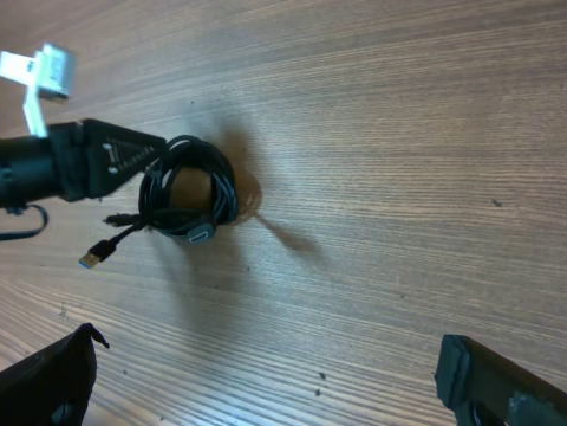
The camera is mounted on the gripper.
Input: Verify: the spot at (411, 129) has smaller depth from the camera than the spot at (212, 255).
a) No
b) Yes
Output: b
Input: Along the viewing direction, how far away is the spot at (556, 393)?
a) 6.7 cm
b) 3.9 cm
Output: a
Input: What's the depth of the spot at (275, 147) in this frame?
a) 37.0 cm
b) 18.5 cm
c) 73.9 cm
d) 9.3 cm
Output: a
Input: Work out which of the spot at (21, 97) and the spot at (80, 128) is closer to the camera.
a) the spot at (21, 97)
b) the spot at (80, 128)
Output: b
